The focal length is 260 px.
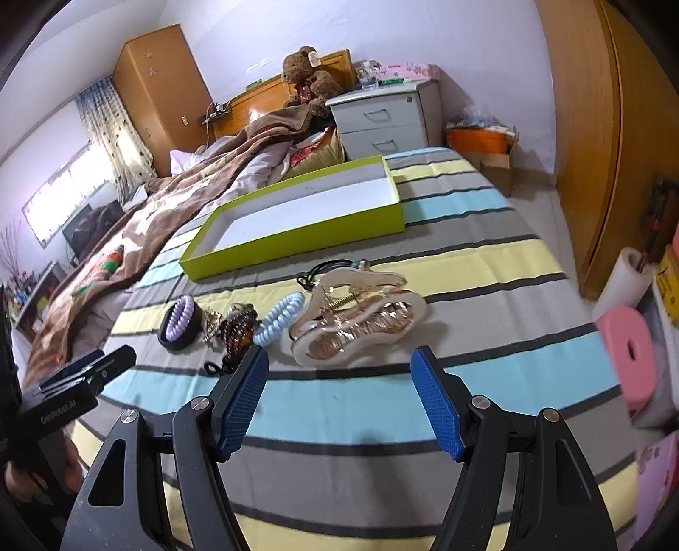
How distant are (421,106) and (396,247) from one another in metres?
0.878

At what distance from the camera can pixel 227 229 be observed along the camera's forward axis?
1.273 ft

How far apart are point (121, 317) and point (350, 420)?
0.415m

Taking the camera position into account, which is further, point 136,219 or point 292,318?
point 136,219

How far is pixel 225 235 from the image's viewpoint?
37.2 cm

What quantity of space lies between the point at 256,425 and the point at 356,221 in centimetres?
19.5

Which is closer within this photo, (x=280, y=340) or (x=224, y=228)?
(x=280, y=340)

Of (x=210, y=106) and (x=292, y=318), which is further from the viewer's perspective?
(x=210, y=106)

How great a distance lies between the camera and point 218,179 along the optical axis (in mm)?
946

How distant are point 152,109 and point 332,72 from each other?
1591 millimetres

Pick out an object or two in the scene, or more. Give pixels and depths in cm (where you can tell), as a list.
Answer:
- striped tablecloth [487,254]: 19.6 cm
- pink stool [632,352]

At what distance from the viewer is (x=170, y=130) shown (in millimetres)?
1568

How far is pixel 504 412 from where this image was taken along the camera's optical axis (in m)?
0.068

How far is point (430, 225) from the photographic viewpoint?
0.246 meters

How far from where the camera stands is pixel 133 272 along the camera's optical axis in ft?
1.879

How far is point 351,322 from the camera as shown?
0.152 meters

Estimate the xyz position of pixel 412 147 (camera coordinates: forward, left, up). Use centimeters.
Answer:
(91.5, -30.0, 55.2)

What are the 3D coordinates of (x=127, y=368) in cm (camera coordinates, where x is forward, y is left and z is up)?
(14.4, 16.0, -6.4)
